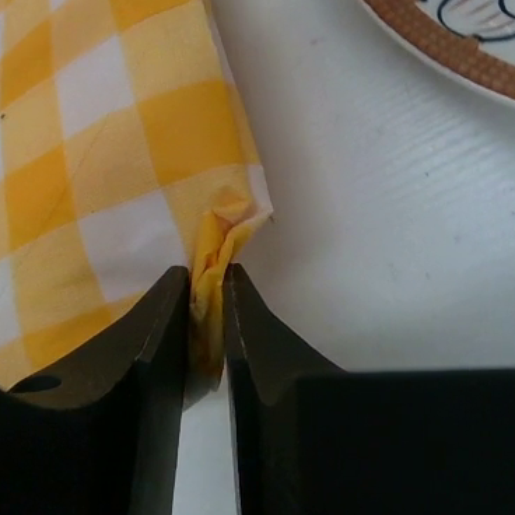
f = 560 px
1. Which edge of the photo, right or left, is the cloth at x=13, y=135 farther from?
Right
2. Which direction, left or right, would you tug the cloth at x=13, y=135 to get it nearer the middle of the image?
Right
